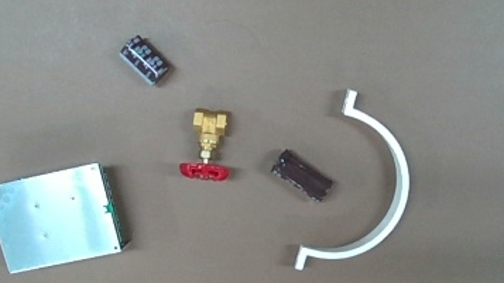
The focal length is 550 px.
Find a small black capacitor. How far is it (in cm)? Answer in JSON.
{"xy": [144, 59], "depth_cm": 55.8}
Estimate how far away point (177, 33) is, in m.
0.577
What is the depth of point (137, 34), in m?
0.579
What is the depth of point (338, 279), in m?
0.614
